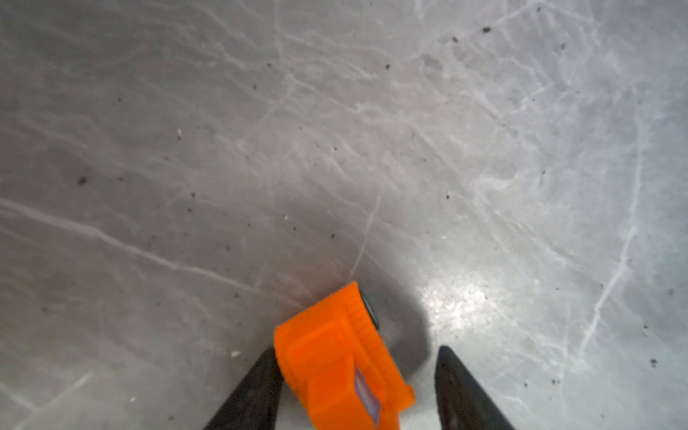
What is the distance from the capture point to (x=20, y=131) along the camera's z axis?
89 mm

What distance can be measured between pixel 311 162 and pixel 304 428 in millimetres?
88

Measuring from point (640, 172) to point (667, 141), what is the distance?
0.047 ft

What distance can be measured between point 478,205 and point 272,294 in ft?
0.25

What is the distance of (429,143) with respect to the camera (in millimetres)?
94

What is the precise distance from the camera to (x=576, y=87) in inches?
3.69

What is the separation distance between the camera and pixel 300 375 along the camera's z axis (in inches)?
3.20

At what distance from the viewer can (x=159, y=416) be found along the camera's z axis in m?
0.10

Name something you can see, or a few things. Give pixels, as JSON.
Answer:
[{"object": "orange toy car", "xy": [344, 370]}]

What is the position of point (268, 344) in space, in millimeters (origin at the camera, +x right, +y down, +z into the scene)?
(-26, 41, 101)

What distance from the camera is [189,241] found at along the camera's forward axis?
0.314 feet

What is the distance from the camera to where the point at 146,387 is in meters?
0.10

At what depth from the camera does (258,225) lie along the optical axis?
0.10 m

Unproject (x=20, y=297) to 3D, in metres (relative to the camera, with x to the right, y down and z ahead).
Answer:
(-0.101, 0.024, 0.096)

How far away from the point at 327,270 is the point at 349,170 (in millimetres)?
33
